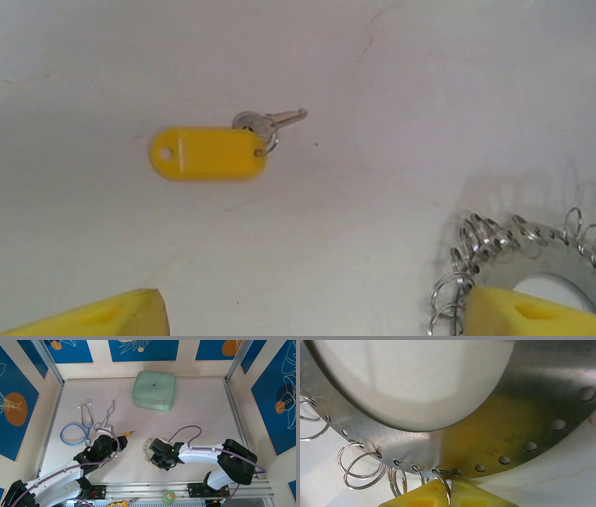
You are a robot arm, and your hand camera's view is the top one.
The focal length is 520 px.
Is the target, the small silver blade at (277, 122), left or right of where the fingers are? Left.
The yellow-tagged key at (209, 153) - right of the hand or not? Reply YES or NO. NO.
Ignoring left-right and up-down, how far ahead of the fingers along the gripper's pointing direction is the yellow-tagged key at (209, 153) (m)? 0.116 m.
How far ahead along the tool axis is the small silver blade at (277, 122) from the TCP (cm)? 14.6 cm.
